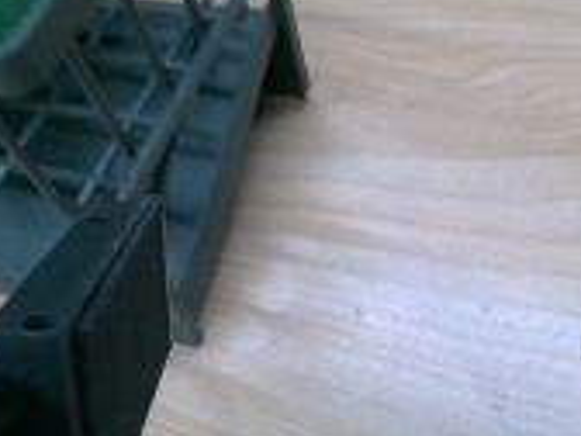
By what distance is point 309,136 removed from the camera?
240 millimetres

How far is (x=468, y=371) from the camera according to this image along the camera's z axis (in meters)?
0.187

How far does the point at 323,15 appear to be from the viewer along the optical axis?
0.890 ft

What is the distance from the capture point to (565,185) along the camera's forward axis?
21.0 centimetres

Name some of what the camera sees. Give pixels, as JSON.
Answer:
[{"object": "basket", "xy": [19, 102]}]

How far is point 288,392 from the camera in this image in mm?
195

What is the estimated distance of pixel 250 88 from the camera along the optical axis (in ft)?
0.694

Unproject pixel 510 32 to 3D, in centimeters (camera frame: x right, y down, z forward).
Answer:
(7.3, -6.1, 24.7)

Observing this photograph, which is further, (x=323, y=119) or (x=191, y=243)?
(x=323, y=119)

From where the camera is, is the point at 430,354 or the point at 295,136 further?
the point at 295,136

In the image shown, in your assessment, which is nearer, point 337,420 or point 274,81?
point 337,420

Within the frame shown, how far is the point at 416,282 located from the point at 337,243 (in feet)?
0.085

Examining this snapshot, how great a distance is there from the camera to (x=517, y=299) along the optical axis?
0.194 metres

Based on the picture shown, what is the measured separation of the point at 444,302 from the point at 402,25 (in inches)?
4.25

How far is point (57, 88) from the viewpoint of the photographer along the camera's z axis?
0.206 metres

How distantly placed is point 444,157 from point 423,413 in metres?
0.079

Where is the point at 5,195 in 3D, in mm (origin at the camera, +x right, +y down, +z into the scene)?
(-80, -6, 216)
